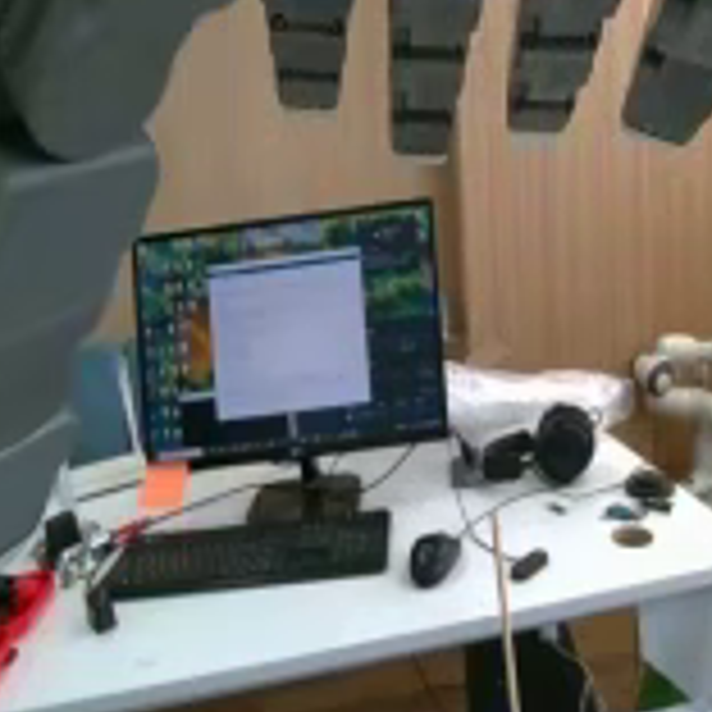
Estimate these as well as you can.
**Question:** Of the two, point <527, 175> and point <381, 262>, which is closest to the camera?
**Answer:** Point <381, 262>

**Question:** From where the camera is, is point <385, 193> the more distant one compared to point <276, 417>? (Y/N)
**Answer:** Y

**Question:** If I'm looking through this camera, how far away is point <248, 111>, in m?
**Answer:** 2.60 meters

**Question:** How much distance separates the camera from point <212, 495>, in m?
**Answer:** 1.24 meters

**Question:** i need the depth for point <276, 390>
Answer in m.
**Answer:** 1.11 meters

